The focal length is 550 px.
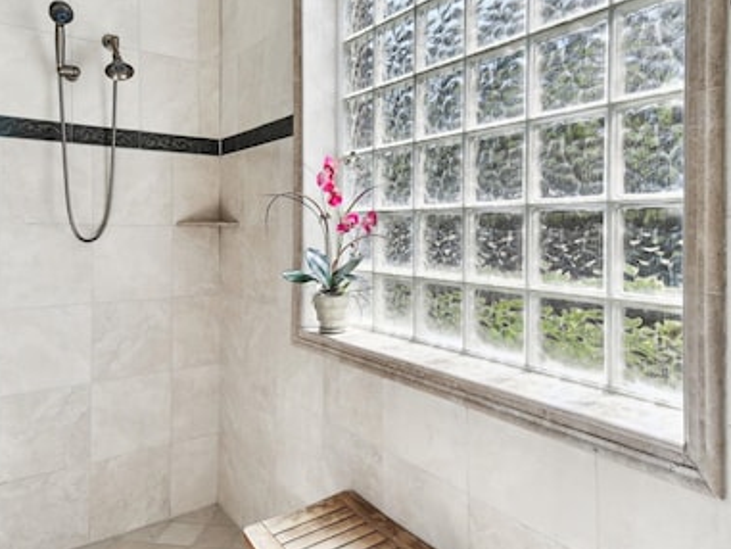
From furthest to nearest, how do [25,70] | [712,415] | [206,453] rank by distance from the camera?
[206,453], [25,70], [712,415]

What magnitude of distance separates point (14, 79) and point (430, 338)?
1.66 metres

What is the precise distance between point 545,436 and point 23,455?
1808 millimetres

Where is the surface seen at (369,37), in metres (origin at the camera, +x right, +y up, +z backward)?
(0.01, 0.74, -1.65)

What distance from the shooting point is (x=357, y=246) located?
1.70 meters

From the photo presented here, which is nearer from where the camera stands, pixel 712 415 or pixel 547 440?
pixel 712 415

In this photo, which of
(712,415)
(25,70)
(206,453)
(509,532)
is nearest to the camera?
(712,415)

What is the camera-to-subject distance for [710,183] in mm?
776

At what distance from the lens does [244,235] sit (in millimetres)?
2095

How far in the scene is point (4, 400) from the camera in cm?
190

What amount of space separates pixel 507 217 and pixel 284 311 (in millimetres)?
891

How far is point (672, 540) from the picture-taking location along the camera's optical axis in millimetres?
871

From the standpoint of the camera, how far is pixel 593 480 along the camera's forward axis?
97 centimetres

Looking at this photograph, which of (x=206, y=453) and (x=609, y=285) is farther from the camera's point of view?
(x=206, y=453)

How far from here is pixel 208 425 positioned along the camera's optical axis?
234 centimetres

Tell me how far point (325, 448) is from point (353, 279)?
0.52 meters

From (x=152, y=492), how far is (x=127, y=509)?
0.34 feet

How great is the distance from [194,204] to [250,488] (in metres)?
1.13

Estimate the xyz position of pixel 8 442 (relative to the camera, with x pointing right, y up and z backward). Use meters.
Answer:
(-1.23, -0.57, -1.92)

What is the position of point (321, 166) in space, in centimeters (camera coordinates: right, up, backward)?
(-14, 35, -174)

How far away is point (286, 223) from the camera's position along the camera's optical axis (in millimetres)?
1822

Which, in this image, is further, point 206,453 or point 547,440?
point 206,453

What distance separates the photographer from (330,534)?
1.37 metres
